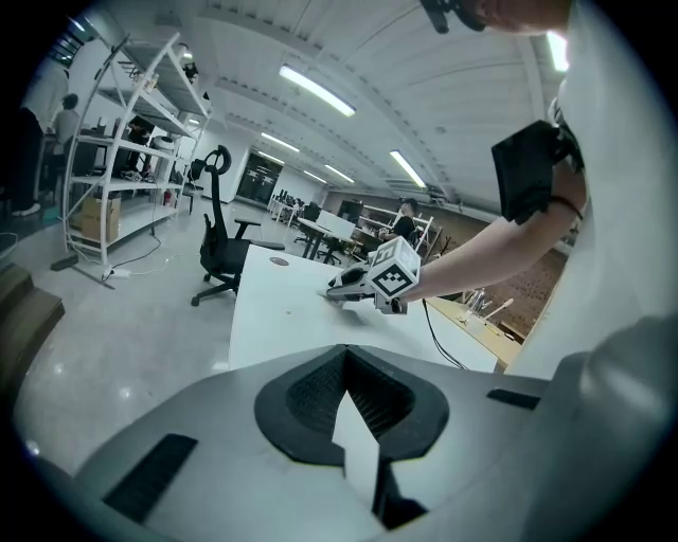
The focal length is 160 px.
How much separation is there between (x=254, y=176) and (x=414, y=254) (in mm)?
6933

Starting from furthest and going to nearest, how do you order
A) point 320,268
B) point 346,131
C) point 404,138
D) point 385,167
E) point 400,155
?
1. point 385,167
2. point 346,131
3. point 400,155
4. point 404,138
5. point 320,268

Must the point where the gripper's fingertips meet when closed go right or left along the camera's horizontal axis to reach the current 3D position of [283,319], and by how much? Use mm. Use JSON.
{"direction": "left", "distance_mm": 102}

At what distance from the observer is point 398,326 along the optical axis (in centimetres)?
38.5

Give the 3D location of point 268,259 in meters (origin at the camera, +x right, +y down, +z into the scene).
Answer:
(-0.205, -0.024, 0.421)

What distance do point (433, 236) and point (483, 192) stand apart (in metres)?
1.64

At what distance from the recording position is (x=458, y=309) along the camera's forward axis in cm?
101.8

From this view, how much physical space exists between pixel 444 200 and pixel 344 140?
2.91 meters

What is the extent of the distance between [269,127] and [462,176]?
5.33 meters

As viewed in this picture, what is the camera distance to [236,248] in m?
1.11

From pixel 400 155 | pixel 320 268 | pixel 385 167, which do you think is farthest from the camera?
pixel 385 167

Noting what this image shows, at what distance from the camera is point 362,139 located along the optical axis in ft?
9.91

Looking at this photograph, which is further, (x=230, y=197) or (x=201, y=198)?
(x=230, y=197)

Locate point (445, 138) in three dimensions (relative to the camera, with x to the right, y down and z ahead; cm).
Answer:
(161.7, -205.3, 182.9)

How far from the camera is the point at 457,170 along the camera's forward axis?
243.5 centimetres

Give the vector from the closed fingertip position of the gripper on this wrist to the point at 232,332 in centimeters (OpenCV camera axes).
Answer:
(-14.5, 2.7, 5.9)

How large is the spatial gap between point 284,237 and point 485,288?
194.46 inches

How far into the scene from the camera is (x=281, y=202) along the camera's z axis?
5.57m

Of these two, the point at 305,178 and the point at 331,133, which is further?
the point at 305,178

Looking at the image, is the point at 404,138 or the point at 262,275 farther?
the point at 404,138

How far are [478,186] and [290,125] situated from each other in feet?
15.60

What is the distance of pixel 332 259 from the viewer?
3.74 metres

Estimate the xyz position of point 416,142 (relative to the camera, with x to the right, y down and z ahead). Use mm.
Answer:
(1285, -2185, 2189)

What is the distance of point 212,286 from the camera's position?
1242 millimetres

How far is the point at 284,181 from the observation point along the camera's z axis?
558.6 centimetres

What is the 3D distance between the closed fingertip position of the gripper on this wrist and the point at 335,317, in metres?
0.21

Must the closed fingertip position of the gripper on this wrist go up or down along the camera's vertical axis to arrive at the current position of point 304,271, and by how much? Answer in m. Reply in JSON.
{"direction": "up", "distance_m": 0.045}
